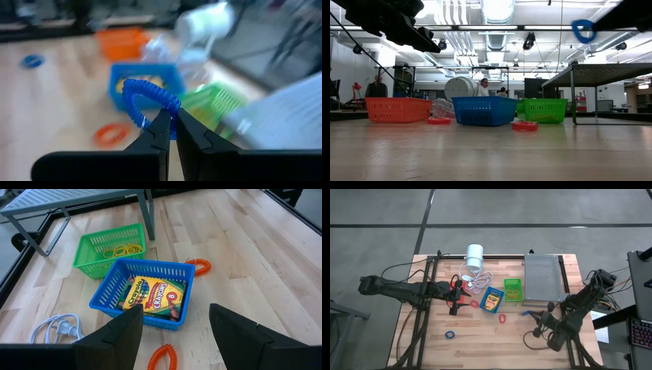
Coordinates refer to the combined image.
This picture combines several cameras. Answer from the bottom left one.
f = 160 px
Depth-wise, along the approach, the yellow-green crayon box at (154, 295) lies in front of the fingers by 15.5 centimeters.
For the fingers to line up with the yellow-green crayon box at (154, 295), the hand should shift 2.5 centimeters to the left.
